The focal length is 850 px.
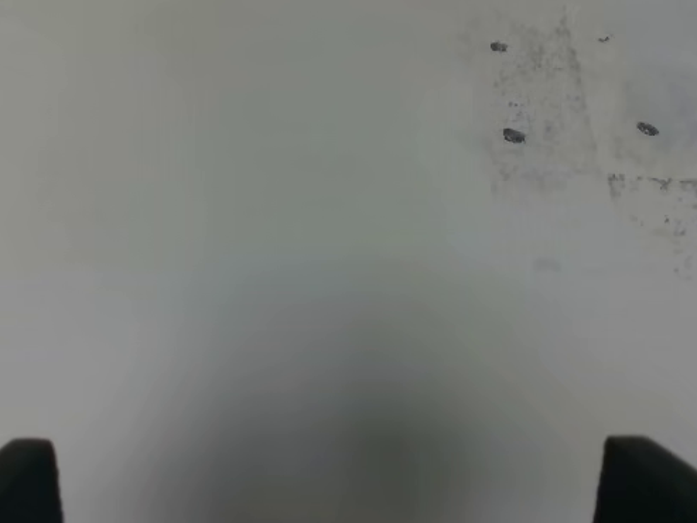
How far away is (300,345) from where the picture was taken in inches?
12.49

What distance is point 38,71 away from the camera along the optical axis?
14.86 inches

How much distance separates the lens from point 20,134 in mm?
356

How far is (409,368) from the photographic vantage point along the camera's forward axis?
31.7 cm

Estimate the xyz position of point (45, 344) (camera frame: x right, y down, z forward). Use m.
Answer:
(-0.109, 0.030, 0.307)

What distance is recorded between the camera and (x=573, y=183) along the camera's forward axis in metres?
0.372

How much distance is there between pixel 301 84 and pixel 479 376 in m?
0.159

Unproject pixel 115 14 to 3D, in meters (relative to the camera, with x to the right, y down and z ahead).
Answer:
(-0.110, -0.117, 0.403)

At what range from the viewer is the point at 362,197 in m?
0.357

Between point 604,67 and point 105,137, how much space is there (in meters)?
0.234

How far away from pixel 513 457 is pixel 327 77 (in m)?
0.191

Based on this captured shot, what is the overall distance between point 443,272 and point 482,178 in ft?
0.172

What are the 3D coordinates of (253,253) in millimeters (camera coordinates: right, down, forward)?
(-37, -3, 336)

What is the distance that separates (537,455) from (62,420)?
165 mm

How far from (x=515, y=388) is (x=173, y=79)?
0.658 feet

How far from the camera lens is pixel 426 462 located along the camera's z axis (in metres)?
0.298

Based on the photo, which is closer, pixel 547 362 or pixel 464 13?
pixel 547 362

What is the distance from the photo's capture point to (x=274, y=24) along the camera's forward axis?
1.345 feet

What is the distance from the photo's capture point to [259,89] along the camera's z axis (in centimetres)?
38.5

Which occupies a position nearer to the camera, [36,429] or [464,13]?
[36,429]

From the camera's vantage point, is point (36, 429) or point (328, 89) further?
point (328, 89)
